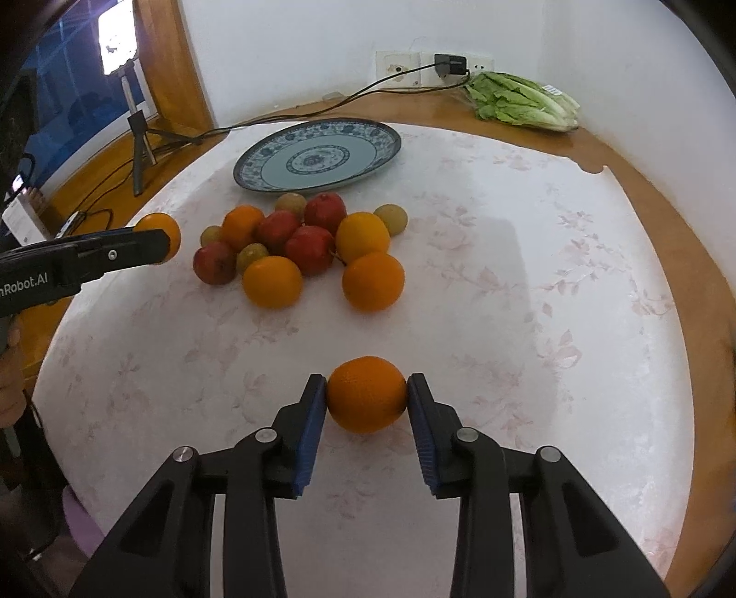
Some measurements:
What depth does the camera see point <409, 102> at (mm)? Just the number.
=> 393
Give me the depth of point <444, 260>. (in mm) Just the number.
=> 183
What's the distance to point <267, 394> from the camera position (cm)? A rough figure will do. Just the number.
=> 14
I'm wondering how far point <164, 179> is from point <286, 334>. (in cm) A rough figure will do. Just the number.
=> 40
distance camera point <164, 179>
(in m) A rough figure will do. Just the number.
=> 0.33
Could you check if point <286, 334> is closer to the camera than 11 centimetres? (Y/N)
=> N
